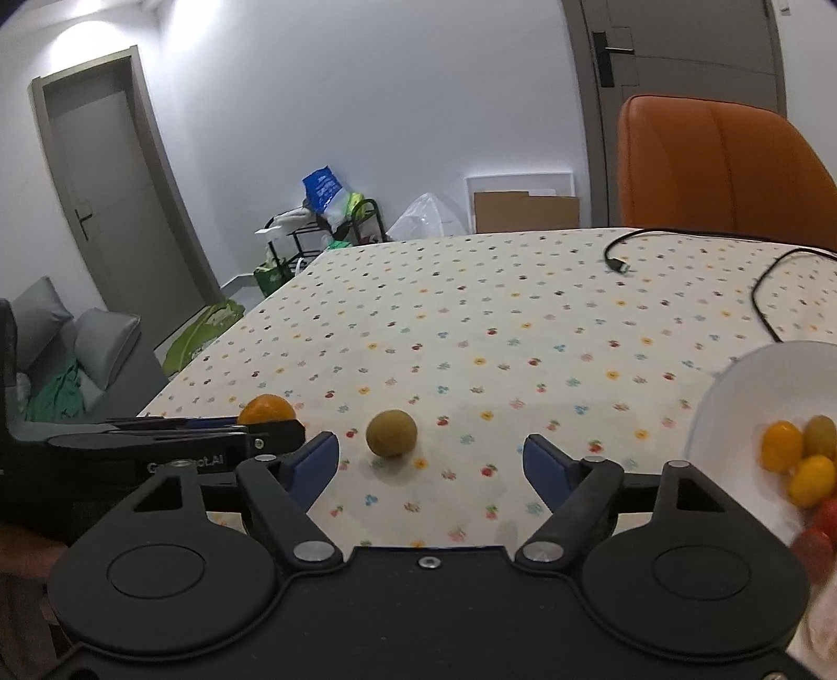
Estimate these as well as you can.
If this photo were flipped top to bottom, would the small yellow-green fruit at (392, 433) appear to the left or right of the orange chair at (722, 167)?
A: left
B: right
A
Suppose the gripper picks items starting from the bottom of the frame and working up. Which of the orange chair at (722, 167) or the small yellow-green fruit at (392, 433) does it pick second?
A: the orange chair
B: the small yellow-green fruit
A
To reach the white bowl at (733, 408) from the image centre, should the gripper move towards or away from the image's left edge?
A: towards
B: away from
B
